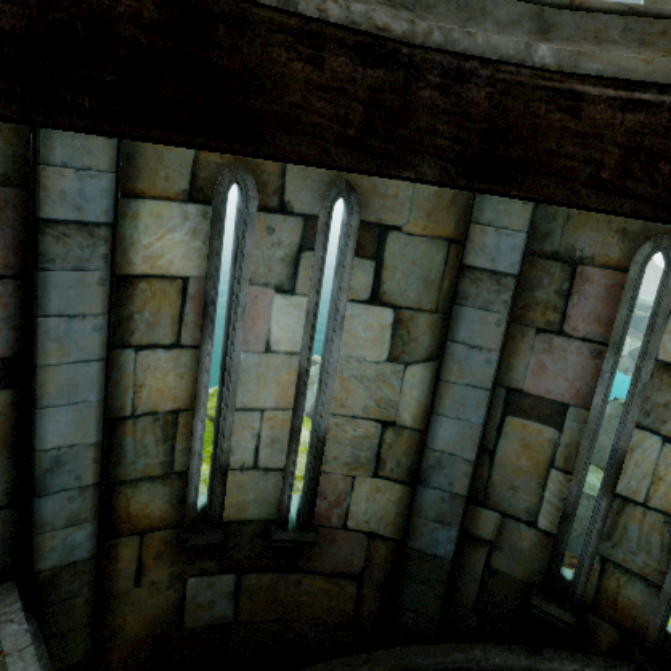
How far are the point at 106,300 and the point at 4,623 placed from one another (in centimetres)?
256

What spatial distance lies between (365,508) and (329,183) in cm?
330

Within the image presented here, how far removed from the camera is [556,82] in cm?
156

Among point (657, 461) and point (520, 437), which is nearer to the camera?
point (657, 461)

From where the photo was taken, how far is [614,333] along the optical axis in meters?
4.22

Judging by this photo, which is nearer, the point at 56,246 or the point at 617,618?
the point at 56,246

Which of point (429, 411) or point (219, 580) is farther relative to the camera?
point (219, 580)

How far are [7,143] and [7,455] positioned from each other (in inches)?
93.4

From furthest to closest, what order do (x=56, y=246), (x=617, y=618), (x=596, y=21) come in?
(x=617, y=618) → (x=56, y=246) → (x=596, y=21)

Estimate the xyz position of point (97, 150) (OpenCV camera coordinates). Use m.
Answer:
(-1.70, -1.35, 3.69)

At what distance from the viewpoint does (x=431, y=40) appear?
1.49 m

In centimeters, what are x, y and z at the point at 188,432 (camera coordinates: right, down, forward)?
(-134, 87, 499)

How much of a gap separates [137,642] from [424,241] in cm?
489

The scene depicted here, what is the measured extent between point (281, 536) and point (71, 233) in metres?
3.51

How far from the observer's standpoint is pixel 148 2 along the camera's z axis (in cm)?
125

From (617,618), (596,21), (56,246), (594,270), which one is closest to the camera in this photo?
(596,21)

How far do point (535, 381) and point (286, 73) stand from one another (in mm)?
3940

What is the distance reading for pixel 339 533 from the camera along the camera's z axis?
563cm

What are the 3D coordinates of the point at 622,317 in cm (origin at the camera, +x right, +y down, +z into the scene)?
(241, -16, 416)

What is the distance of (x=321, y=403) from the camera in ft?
16.9

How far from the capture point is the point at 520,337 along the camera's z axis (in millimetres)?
4593

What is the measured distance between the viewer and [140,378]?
4631 millimetres

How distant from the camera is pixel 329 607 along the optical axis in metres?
5.95
